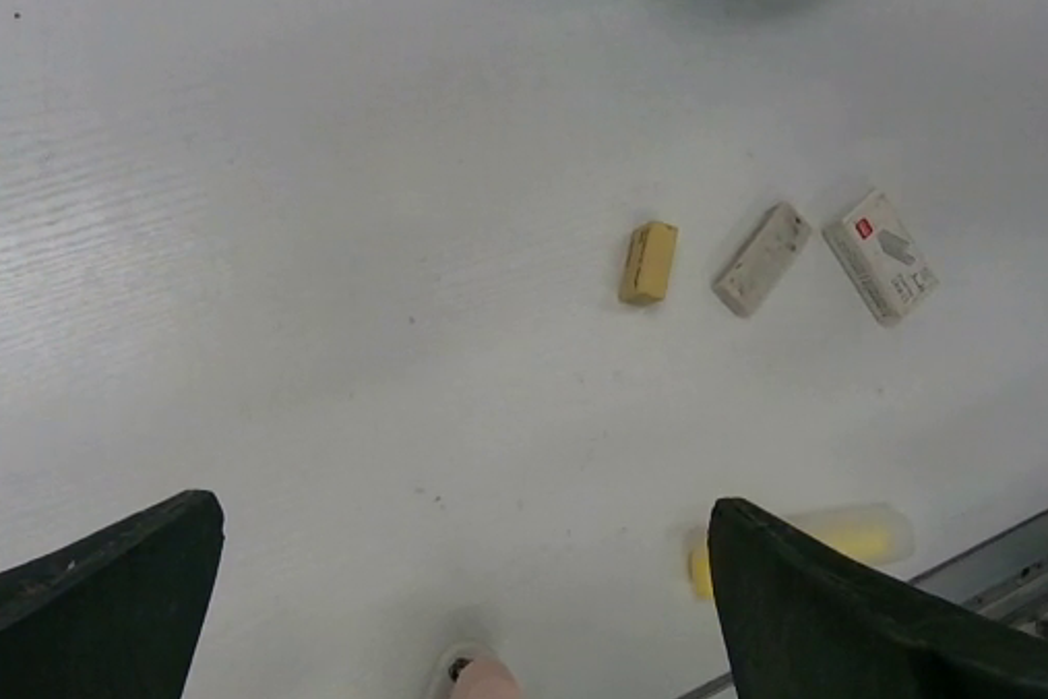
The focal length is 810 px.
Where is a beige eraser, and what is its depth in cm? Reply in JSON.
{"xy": [650, 261], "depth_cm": 33.7}
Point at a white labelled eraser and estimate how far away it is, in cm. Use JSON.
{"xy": [877, 255], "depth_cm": 37.6}
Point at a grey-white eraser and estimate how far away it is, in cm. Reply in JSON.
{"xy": [761, 257], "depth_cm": 36.5}
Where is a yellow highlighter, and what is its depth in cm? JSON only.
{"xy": [860, 536], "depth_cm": 37.7}
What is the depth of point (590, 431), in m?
0.35
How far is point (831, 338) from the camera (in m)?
0.38
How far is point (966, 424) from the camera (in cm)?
40.6
